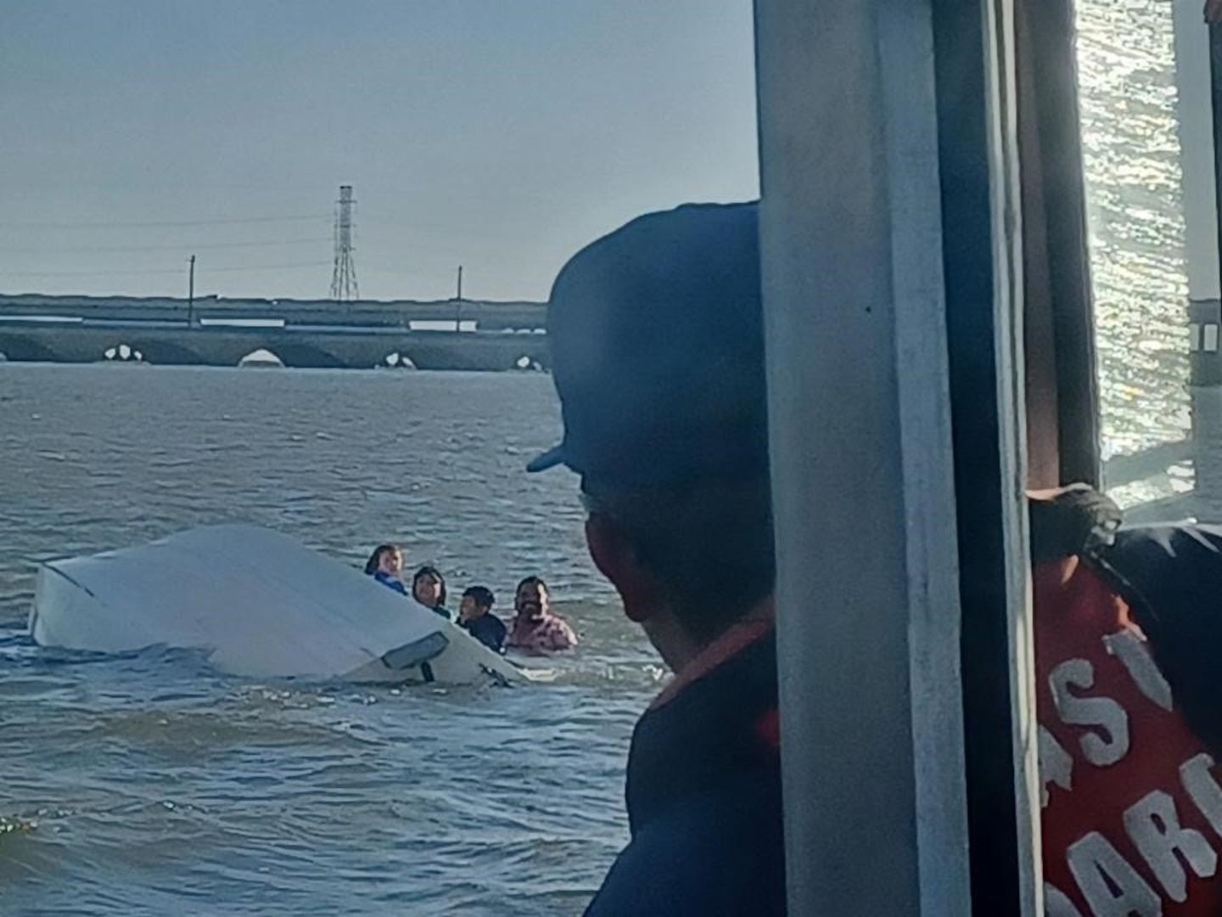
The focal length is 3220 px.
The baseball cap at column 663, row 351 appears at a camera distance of 190 cm.
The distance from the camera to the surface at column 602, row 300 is 195 cm.
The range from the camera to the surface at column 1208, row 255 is 243 cm.
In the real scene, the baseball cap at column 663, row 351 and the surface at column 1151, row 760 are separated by 46 cm, point to point.
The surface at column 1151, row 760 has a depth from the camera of 210 cm.
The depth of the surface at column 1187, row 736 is 212 cm.
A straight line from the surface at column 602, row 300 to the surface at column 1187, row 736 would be 51 cm long.
